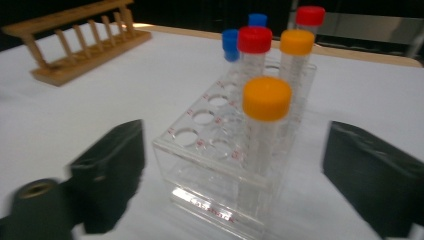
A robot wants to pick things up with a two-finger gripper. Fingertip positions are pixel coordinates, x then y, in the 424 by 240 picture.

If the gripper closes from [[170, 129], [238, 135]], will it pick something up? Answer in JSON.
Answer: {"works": false, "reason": "finger_hits_object"}

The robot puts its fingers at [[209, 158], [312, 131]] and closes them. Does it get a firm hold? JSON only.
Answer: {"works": true}

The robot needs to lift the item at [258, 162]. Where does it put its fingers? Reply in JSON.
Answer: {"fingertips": [[215, 132], [302, 150]]}

